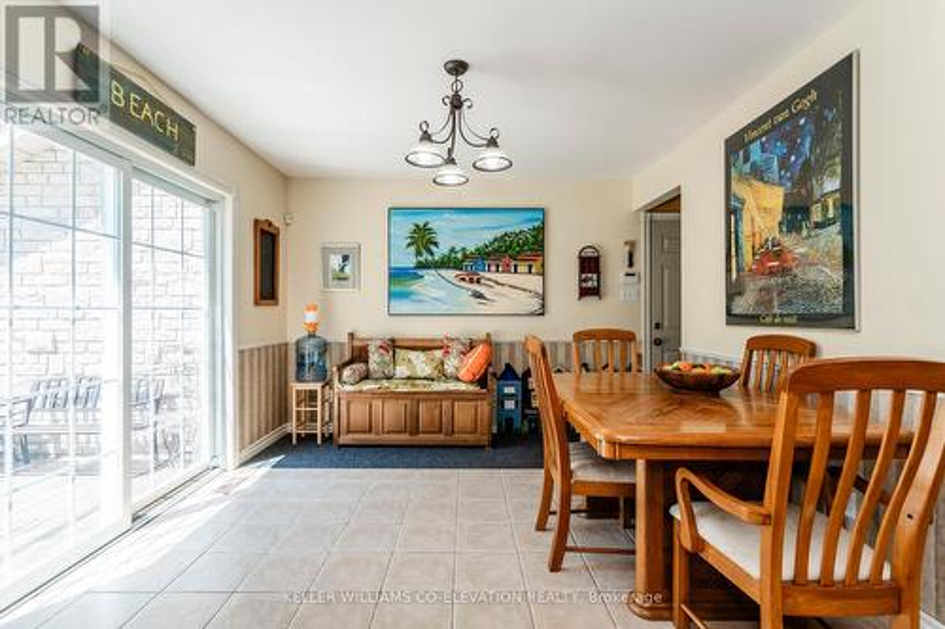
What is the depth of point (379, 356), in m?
4.40
